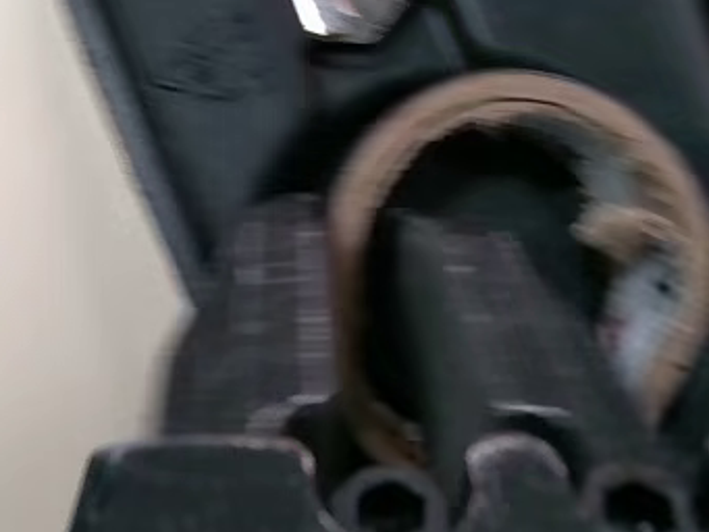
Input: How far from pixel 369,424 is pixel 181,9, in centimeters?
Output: 5.9 cm
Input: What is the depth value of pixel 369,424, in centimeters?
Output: 9.8 cm
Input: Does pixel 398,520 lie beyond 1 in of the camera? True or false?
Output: true
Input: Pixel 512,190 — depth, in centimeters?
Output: 10.9 cm
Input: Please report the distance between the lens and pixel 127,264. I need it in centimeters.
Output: 12.7 cm
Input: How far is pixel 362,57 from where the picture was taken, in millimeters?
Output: 110 mm
